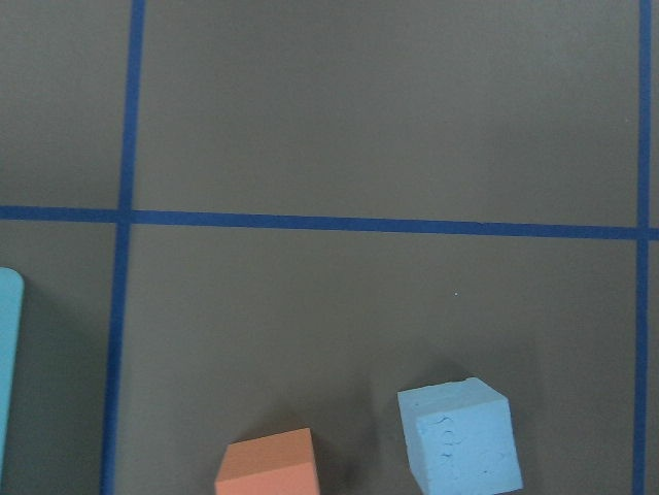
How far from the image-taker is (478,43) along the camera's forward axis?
0.348m

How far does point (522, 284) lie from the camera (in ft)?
1.140

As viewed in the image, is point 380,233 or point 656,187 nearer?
point 380,233

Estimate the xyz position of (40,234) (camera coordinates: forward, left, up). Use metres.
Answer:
(0.316, 0.192, 0.010)

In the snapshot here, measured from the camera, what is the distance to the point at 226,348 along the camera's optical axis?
1.067 ft

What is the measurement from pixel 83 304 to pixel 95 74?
0.508ft

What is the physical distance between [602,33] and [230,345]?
14.04 inches

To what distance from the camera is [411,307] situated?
33.8cm

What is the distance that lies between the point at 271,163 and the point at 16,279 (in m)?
0.183

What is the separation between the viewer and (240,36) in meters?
0.332

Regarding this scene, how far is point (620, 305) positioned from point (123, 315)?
356 millimetres

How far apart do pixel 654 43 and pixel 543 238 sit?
0.574ft

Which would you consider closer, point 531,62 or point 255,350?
point 255,350

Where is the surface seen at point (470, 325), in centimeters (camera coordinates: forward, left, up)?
(34.3, -10.1, -5.4)

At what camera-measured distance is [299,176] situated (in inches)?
13.11

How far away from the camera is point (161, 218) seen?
1.063 ft

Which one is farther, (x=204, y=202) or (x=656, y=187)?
(x=656, y=187)

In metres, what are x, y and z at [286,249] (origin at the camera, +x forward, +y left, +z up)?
(0.331, 0.030, 0.000)

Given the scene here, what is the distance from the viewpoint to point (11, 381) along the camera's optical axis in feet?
1.022

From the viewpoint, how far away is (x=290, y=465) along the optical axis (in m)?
0.273

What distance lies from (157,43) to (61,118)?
8.1 cm
